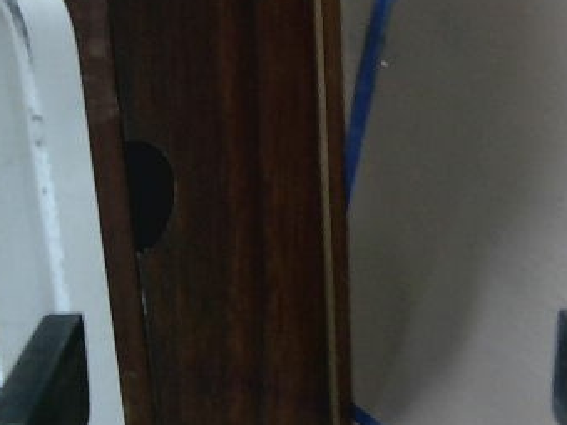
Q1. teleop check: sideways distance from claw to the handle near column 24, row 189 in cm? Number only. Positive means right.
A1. -7.8

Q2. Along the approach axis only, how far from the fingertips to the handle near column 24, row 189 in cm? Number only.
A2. 5.7

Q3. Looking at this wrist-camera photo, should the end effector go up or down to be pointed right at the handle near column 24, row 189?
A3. up

